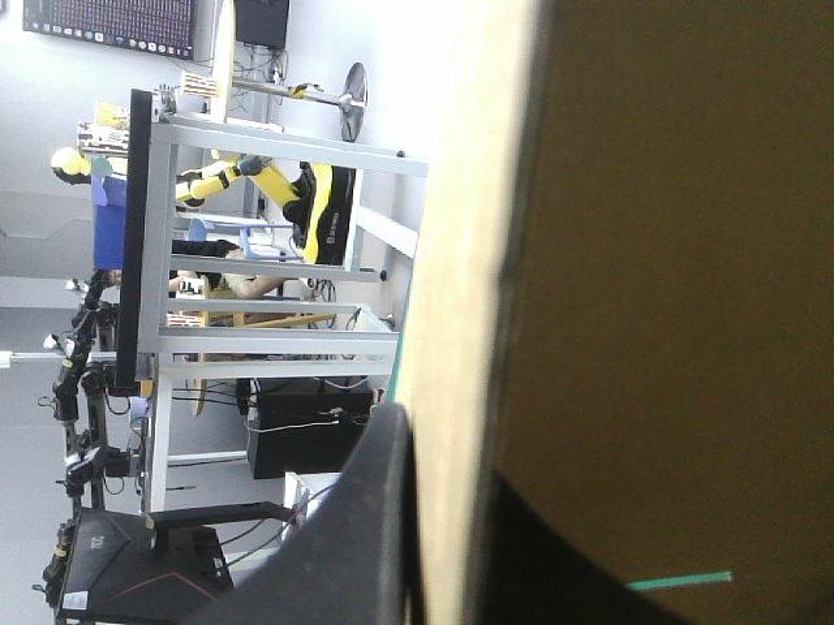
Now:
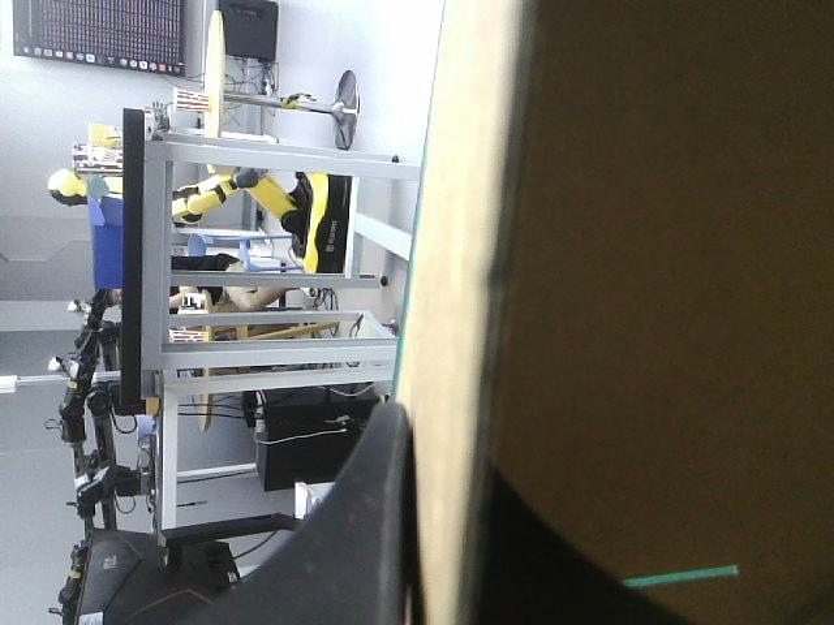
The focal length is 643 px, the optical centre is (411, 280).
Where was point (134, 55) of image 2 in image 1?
[144, 36]
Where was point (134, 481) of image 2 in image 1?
[124, 462]
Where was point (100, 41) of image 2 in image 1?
[110, 20]
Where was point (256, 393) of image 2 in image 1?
[250, 381]
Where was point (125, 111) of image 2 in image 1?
[133, 92]
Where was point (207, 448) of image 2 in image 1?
[199, 433]
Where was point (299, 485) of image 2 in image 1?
[289, 474]
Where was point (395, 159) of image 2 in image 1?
[400, 154]
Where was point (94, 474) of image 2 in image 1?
[84, 454]
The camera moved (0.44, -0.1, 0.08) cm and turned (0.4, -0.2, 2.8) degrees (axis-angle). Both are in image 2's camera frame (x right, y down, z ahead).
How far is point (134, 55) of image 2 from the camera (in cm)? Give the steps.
Same point in image 1: (144, 36)
Lens distortion: small
Corrected for the turn = (144, 36) rotated by (-0.4, 0.2, -2.8) degrees = (136, 55)
Parallax in x = 136 − 134 = 2 px, too small to triangulate
Depth ≈ 503.1 cm
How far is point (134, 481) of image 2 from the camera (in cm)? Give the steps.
Same point in image 1: (124, 462)
Lens distortion: small
Corrected for the turn = (124, 462) rotated by (-0.4, 0.2, -2.8) degrees = (135, 480)
Parallax in x = 135 − 134 = 1 px, too small to triangulate
Depth ≈ 250.7 cm
